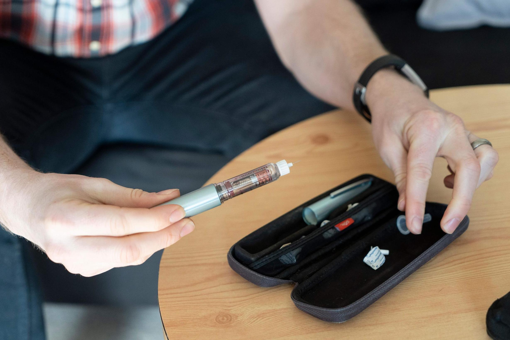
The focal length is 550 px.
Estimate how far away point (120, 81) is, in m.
0.801
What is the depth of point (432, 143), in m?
0.492
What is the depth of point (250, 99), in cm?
82.6
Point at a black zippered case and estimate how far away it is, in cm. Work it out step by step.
Position in the image: (339, 252)
Opposite edges: (237, 272), (466, 227)
Size in pixels = sqrt((466 - 237)^2 + (272 - 227)^2) = 233 px
Actual size ≈ 19.8 cm
Depth = focal length * actual size / size in pixels = 550 * 19.8 / 233 = 46.7 cm
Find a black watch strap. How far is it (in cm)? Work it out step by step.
Position in the image: (372, 71)
Opposite edges: (352, 98), (408, 65)
Size in pixels = sqrt((408 - 352)^2 + (98 - 65)^2) = 65 px
Actual size ≈ 7.0 cm
Depth = focal length * actual size / size in pixels = 550 * 7.0 / 65 = 59.2 cm
